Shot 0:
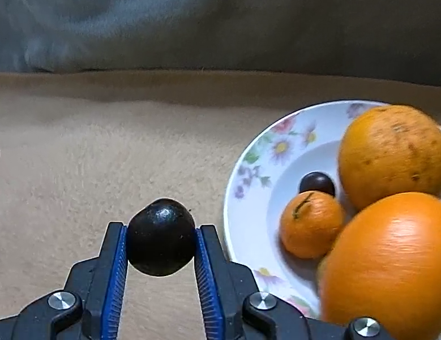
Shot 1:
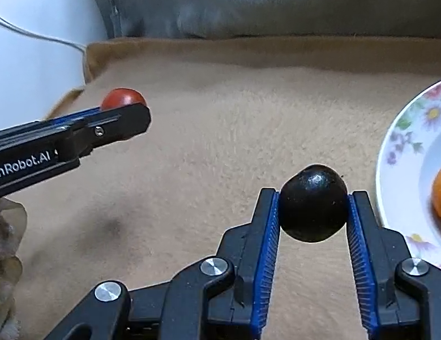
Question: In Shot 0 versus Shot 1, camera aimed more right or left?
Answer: Right.

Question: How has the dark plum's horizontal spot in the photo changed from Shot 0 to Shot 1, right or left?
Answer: Right.

